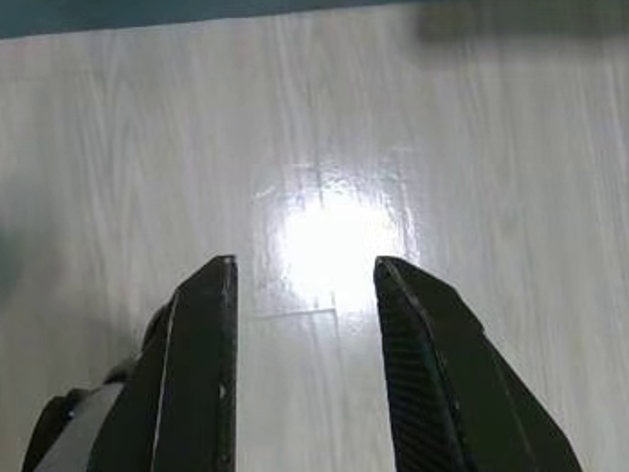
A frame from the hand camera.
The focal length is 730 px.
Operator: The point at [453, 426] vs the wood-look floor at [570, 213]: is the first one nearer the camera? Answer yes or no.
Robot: yes
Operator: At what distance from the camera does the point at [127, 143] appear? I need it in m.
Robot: ~0.66 m
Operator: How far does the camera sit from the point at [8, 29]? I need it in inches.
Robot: ~25 in
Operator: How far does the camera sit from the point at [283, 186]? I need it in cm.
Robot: ~67 cm
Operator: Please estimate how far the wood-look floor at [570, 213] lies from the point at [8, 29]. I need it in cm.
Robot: ~56 cm
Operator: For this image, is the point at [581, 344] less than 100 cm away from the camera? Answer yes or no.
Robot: yes
